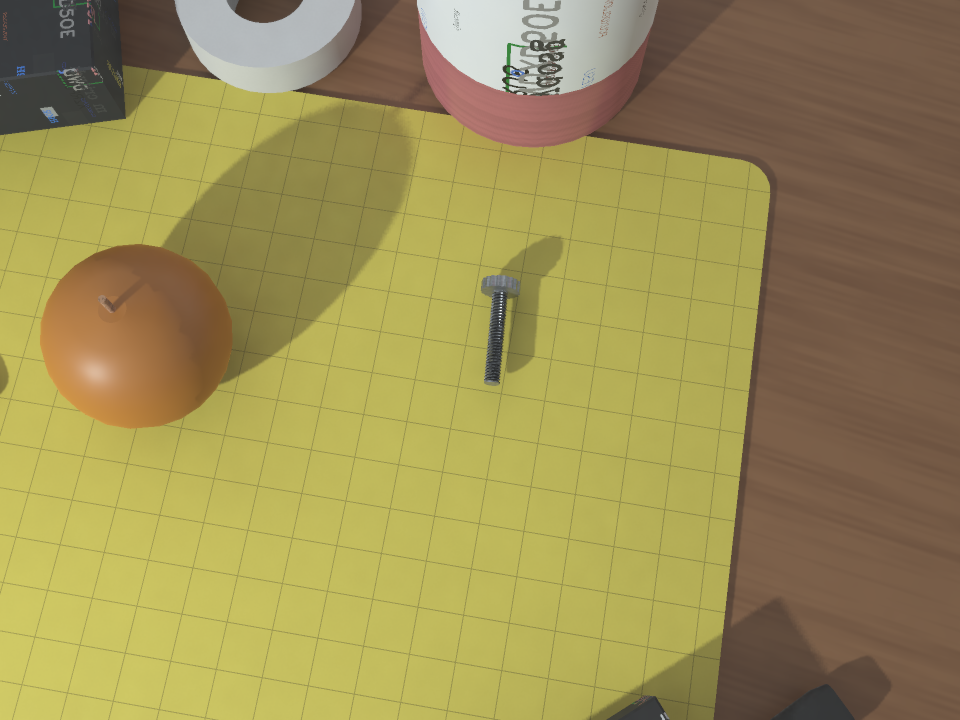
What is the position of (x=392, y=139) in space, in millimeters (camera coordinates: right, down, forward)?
(-34, -86, 440)

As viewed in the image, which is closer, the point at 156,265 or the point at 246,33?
the point at 156,265

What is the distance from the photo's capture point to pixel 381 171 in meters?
0.436

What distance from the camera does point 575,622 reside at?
0.389 meters

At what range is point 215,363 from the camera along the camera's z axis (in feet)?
1.241

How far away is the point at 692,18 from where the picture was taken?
457 millimetres

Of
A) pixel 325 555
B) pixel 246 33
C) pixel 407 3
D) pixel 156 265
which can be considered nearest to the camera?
pixel 156 265

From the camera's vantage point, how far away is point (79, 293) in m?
0.363

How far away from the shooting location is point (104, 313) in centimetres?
35.9

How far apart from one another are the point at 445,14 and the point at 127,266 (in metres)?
0.133

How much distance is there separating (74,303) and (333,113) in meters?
0.134

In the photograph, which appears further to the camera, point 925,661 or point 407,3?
point 407,3

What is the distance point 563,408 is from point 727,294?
76mm

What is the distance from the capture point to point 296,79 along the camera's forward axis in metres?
0.439

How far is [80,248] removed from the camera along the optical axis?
1.402ft

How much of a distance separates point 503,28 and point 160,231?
15.6cm

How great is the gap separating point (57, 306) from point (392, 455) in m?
0.123

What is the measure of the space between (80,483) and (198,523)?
4.5cm

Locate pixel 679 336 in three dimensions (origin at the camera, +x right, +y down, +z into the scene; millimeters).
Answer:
(73, -9, 417)

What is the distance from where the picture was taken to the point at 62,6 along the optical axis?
41.2cm

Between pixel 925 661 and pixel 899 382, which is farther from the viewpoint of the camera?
pixel 899 382

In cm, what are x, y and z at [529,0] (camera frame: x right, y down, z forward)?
(1.5, -11.0, 34.6)

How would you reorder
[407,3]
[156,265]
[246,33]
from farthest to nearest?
[407,3] > [246,33] > [156,265]
